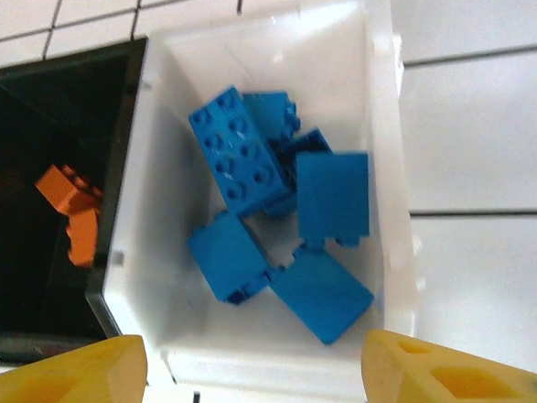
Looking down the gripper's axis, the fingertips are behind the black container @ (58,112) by 19.0 cm.
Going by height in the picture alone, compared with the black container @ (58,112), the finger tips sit lower.
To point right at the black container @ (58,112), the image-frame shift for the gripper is up.
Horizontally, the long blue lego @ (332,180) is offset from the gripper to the right.
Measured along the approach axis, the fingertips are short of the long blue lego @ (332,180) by 8.5 cm.
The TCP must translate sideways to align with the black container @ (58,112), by 13.3 cm left.
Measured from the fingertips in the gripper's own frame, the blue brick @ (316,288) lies 3.2 cm right, 3.3 cm down and 7.0 cm forward.
